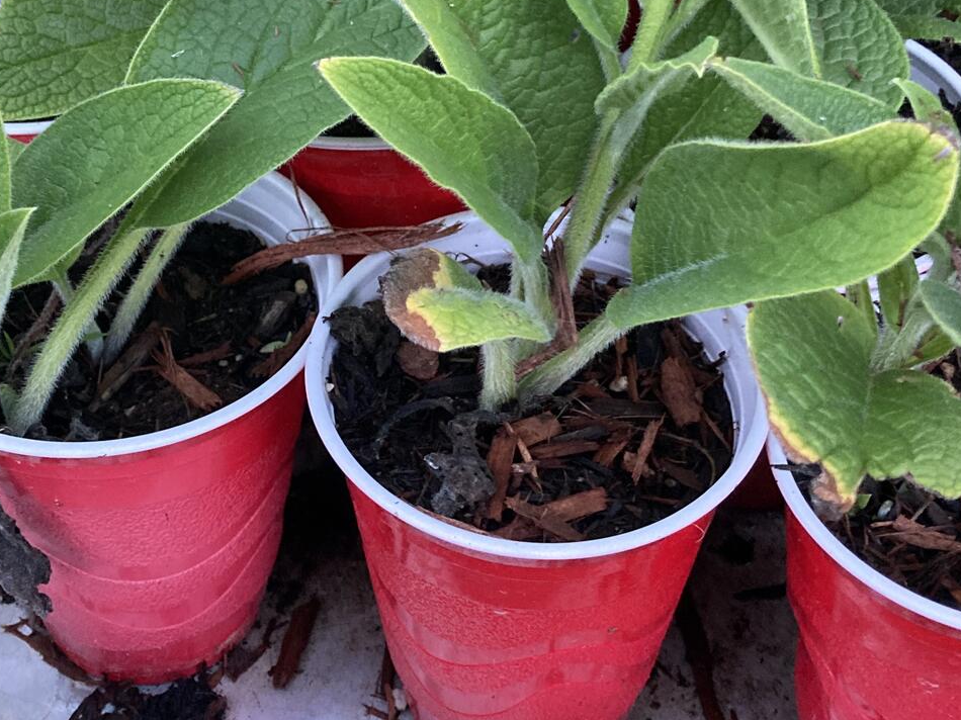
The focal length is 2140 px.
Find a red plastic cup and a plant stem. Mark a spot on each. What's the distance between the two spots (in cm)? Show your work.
Red plastic cup: at (527, 604), depth ~ 44.1 cm
Plant stem: at (75, 325), depth ~ 44.5 cm
Offset in the image plane ~ 11.0 cm
Depth offset = 44.5 - 44.1 = 0.4 cm
Straight-line distance = sqrt(offset in the image plane**2 + depth offset**2) = sqrt(11.0**2 + 0.4**2) = 11.0 cm
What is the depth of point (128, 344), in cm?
48.9
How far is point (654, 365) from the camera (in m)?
0.475
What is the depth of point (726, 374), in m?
0.468
